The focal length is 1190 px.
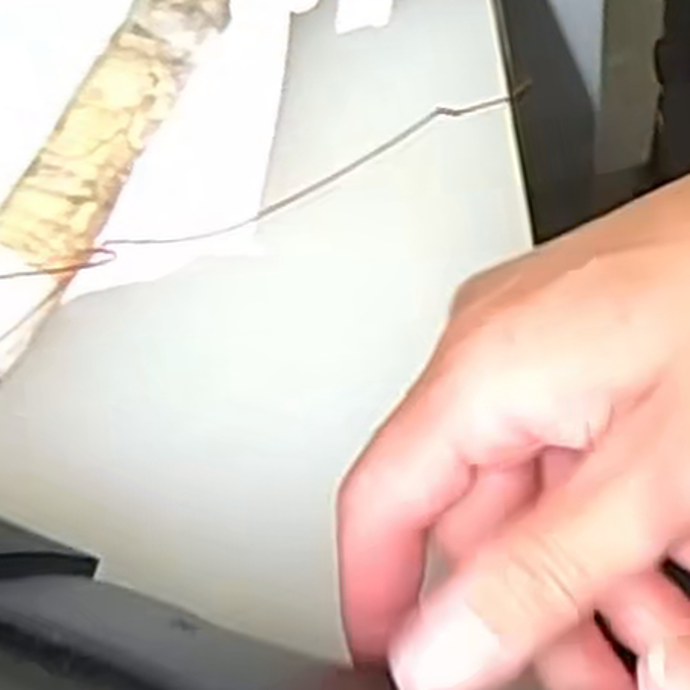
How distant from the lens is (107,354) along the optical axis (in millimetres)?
351

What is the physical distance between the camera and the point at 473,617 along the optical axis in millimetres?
235

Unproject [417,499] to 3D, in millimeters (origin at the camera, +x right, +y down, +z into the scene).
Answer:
(15, 33, 253)

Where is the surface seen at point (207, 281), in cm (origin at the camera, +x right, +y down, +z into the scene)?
(-3.9, -1.8, 34.9)

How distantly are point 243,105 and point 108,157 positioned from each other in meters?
0.043

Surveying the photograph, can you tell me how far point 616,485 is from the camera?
0.224 meters

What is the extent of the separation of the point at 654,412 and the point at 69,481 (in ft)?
0.616

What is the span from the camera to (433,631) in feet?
0.775

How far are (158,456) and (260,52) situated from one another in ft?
0.417

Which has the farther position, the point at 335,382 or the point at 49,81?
the point at 49,81

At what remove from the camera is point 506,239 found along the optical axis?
1.132 ft

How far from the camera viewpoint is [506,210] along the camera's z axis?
0.345 m

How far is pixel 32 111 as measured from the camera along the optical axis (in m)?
0.385

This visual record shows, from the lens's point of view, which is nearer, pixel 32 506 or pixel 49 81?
pixel 32 506

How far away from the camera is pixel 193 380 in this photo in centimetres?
35.0

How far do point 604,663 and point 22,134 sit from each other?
24.0cm

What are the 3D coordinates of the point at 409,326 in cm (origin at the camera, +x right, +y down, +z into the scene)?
(1.9, -0.6, 34.6)

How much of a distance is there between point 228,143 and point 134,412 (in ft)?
0.278

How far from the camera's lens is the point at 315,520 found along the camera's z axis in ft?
1.117

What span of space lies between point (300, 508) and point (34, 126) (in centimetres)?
14.8
